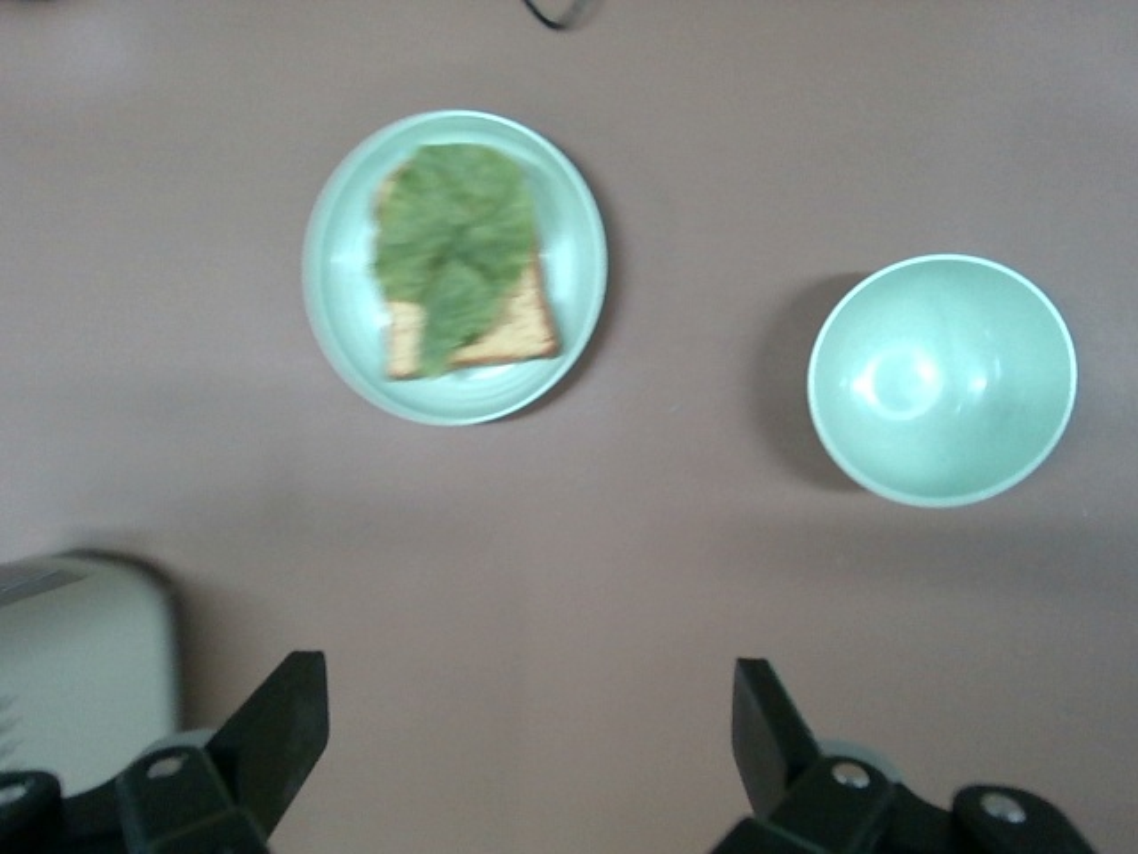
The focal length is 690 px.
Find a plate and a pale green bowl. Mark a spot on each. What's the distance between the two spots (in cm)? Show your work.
Plate: at (338, 269), depth ≈ 46.3 cm
Pale green bowl: at (943, 376), depth ≈ 40.6 cm
Difference in the image plane ≈ 38.5 cm
Depth difference = 46.3 - 40.6 = 5.7 cm
Total distance = √(difference in the image plane² + depth difference²) = √(38.5² + 5.7²) = 38.9 cm
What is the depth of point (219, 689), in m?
0.524
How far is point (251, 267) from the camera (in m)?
0.492
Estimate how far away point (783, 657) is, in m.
0.448
